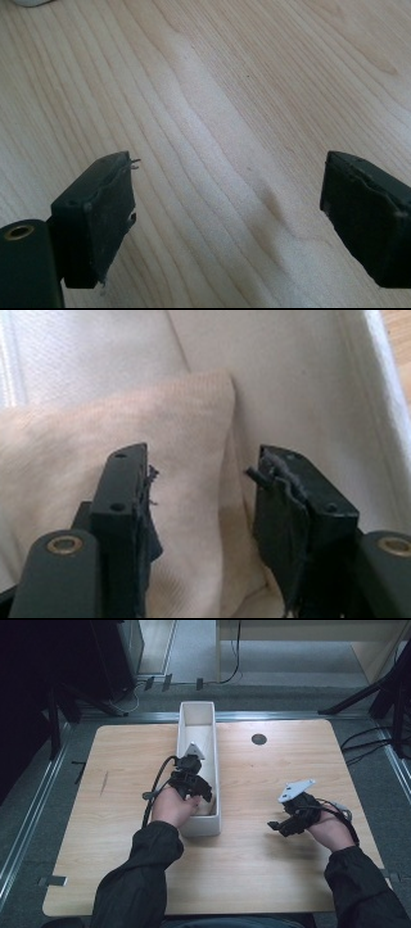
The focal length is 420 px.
From where this photo was taken, how far away is the cream cloth located at (191, 482)?
Answer:
13.4 centimeters
Is the point at (154, 427) less than 8.3 centimeters out from the lens? Return a boolean.
Answer:
false
Can you tell how far the point at (52, 312) is from the camera?
Answer:
14.7 centimeters
